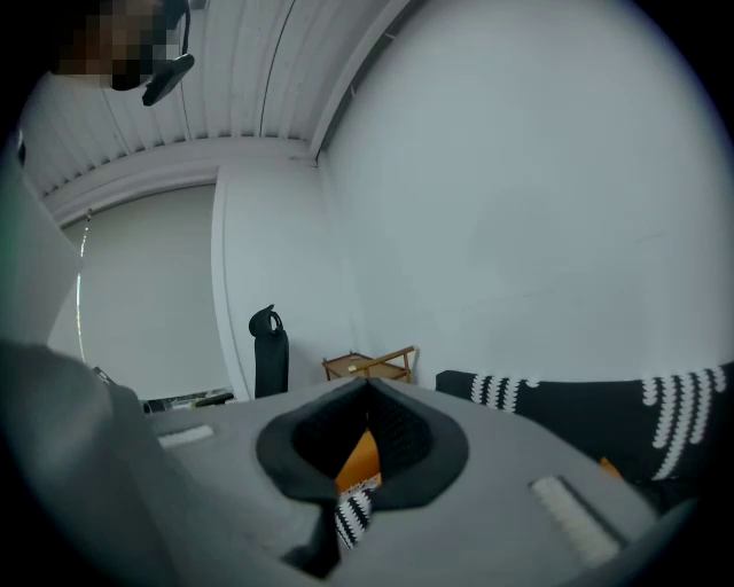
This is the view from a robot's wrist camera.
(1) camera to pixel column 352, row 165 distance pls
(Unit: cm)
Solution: about 116.1cm
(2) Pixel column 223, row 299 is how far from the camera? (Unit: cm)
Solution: about 103.6cm
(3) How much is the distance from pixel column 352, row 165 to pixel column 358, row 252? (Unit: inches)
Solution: about 27.4in
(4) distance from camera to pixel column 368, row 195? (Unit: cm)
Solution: about 105.3cm
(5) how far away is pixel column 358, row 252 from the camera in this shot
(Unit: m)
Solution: about 1.238m
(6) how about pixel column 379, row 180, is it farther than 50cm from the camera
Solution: yep
